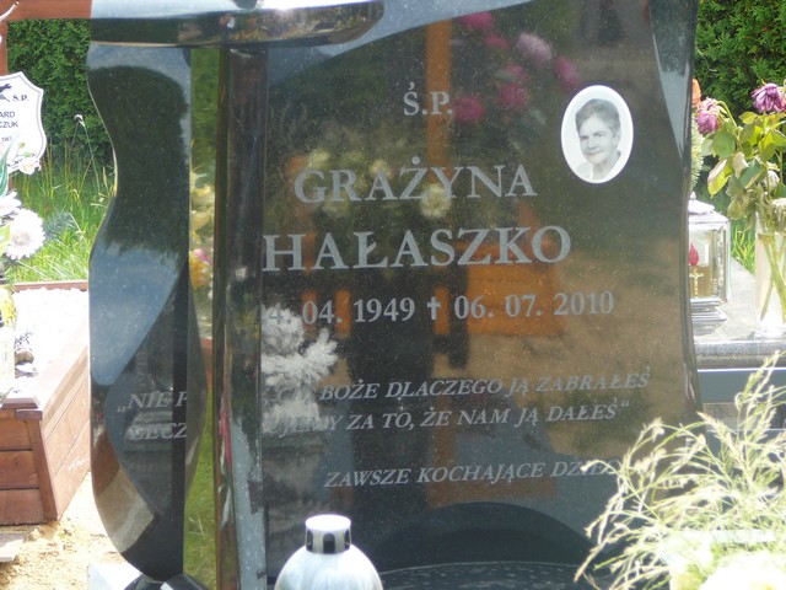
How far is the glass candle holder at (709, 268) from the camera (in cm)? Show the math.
Endpoints: (709, 203), (709, 328)
True span ≈ 23.3 cm
Span in the image = 328 − 203 = 125 px
Focal length ≈ 2390 px
Distance from the camera = focal length × true span / span in the image = 2390 × 23.3 / 125 = 445.5 cm
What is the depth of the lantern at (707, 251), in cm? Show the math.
Endpoints: (708, 203), (710, 324)
True span ≈ 22.6 cm
Span in the image = √((710 − 708)² + (324 − 203)²) = 121 px
Distance from the camera = focal length × true span / span in the image = 2390 × 22.6 / 121 = 446.4 cm
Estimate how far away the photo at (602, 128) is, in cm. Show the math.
Endpoints: (597, 85), (597, 184)
True span ≈ 14.5 cm
Span in the image = 184 − 85 = 99 px
Distance from the camera = focal length × true span / span in the image = 2390 × 14.5 / 99 = 350.1 cm
